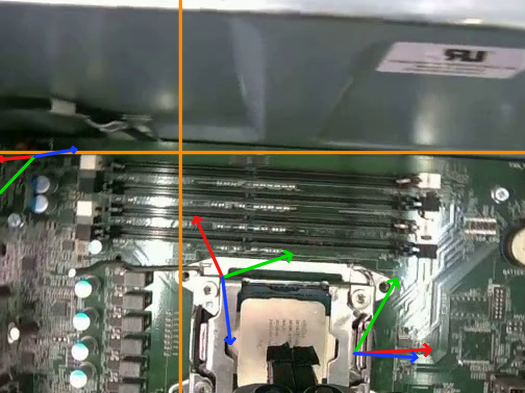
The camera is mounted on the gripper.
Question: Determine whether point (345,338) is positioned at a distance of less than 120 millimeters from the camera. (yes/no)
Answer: No

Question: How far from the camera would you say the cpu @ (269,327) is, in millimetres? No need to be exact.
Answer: Roughly 188 millimeters

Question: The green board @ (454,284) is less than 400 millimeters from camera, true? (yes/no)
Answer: Yes

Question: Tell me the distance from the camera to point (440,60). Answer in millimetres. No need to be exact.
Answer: Roughly 86 millimeters

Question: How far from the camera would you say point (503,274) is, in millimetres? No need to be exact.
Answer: Roughly 195 millimeters

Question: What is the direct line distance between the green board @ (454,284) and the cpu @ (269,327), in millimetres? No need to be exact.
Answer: Roughly 92 millimeters

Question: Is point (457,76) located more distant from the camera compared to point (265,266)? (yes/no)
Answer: No

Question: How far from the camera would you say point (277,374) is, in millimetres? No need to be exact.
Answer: Roughly 137 millimeters

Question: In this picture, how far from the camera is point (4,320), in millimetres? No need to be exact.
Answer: Roughly 198 millimeters

